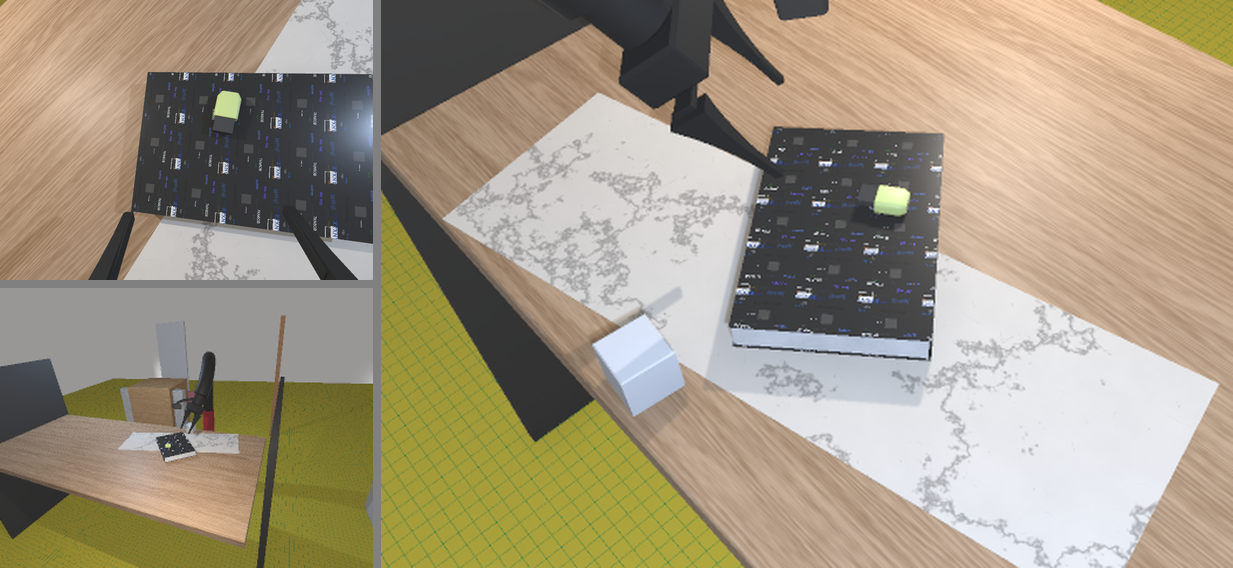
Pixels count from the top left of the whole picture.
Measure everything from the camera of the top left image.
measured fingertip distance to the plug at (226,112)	11.1 centimetres
